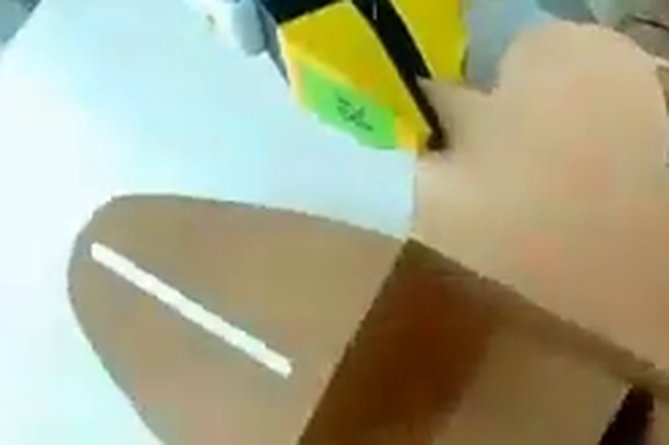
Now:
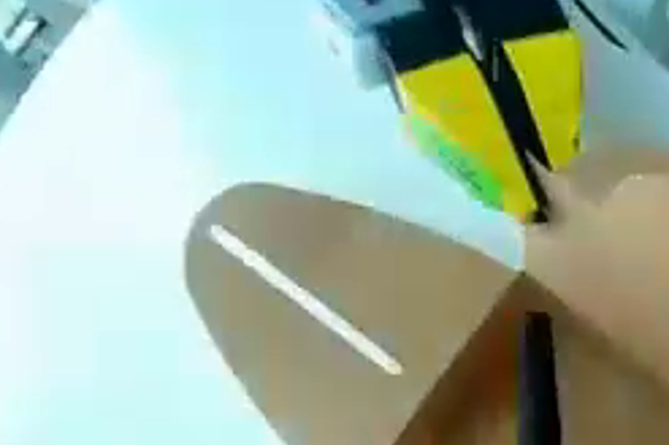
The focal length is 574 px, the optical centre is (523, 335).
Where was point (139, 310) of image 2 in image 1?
[60, 348]
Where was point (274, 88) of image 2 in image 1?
[174, 101]
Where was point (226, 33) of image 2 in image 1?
[127, 56]
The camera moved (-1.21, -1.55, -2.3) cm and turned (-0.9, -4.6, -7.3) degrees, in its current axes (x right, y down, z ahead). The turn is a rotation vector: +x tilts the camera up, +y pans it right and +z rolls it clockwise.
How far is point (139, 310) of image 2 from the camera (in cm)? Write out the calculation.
In image 1: (60, 348)
Lens distortion: too large to triangulate
Estimated depth ≈ 31.7 cm
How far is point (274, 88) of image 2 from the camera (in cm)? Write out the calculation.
In image 1: (174, 101)
Lens distortion: too large to triangulate
Estimated depth ≈ 33.5 cm
